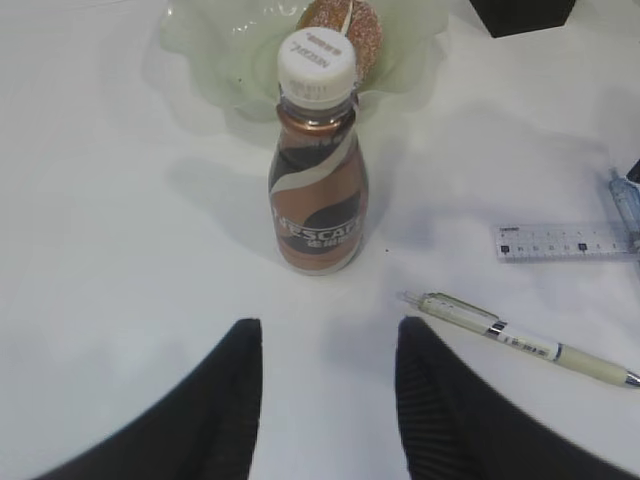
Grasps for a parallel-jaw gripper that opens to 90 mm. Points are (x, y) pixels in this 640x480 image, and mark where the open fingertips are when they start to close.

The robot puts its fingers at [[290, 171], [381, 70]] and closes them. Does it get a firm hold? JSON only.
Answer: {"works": true}

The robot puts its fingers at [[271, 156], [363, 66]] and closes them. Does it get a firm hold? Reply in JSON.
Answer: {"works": true}

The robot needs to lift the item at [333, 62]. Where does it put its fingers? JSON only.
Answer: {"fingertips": [[251, 121], [384, 119]]}

